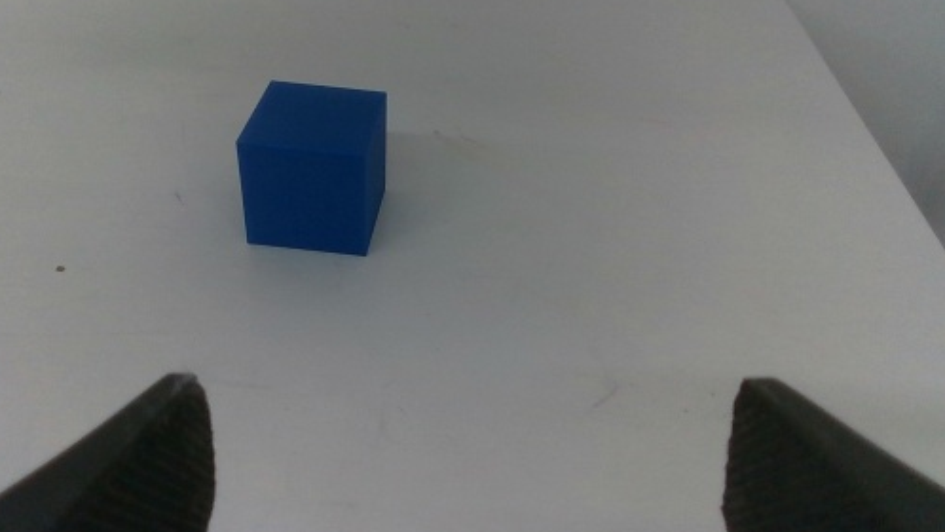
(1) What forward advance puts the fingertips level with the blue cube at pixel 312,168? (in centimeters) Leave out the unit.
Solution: 22.4
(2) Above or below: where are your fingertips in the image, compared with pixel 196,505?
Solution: above
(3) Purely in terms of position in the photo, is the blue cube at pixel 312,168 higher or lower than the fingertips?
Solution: higher
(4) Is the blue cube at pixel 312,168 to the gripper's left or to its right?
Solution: left
